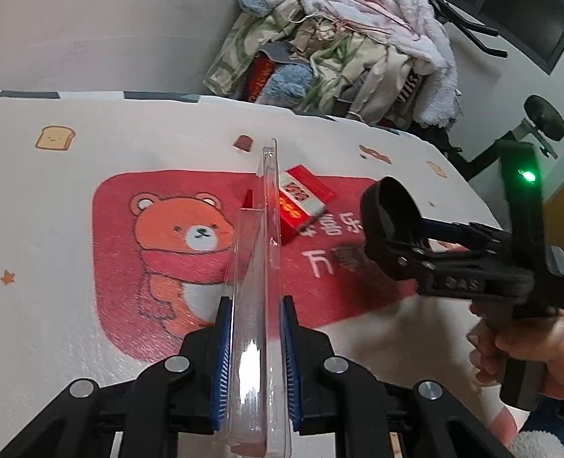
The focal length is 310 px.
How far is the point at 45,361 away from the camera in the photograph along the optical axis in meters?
0.139

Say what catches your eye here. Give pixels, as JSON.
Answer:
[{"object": "clear plastic package", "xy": [259, 293]}]

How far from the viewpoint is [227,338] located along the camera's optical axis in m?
0.094

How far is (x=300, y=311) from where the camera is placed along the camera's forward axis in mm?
248

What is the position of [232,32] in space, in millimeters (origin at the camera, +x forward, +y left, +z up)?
(958, 163, 704)

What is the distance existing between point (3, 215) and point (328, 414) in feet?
0.877

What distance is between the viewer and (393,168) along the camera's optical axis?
49.6 cm

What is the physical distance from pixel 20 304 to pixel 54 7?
89.6 centimetres

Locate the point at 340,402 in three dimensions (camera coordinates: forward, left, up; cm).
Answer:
(7.0, -1.6, -4.4)

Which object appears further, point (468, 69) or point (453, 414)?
point (468, 69)

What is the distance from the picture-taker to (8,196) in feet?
0.625

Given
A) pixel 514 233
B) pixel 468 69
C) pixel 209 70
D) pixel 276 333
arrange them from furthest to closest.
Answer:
pixel 468 69, pixel 209 70, pixel 514 233, pixel 276 333

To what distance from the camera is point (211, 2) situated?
842 mm

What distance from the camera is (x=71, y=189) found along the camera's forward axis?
0.227 m

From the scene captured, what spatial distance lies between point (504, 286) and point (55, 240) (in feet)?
1.030

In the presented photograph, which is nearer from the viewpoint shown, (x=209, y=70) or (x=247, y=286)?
(x=247, y=286)

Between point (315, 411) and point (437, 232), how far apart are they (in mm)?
263

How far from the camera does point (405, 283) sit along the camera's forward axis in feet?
1.050
